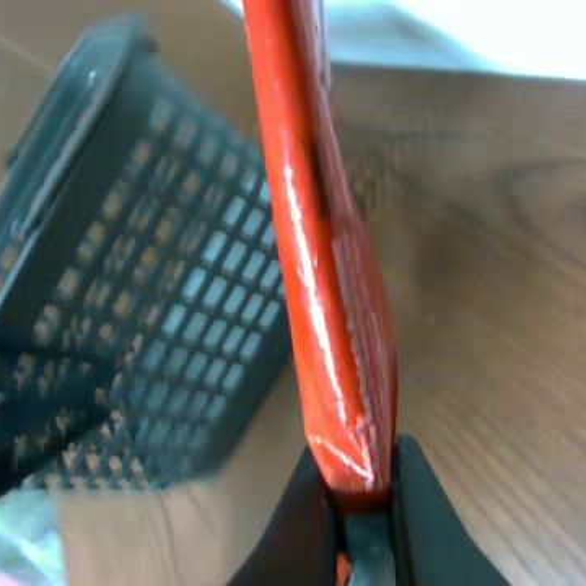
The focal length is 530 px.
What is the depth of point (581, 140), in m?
0.407
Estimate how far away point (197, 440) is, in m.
0.526
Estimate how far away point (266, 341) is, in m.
0.529
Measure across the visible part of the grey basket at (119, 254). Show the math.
True size ≈ 47.0 cm
Edges: (82, 38), (149, 488)
Size in the image = sqrt((149 - 82)^2 + (488 - 38)^2) = 455 px
